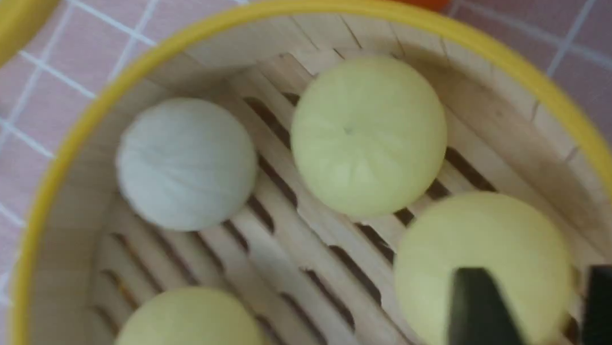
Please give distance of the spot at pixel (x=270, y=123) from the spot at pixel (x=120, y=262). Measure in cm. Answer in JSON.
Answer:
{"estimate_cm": 9.4}
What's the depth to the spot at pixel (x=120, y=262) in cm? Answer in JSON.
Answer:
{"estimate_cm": 23.9}
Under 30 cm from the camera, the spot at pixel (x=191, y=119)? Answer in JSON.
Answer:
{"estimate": true}
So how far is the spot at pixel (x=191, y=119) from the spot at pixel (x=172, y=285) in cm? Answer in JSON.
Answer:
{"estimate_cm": 7.7}
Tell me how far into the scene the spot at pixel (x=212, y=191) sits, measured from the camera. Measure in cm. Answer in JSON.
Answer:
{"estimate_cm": 20.0}
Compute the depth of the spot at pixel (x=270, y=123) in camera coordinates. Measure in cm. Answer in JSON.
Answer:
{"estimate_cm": 22.8}
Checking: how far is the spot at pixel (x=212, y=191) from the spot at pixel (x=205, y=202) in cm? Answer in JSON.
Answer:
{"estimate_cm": 0.5}
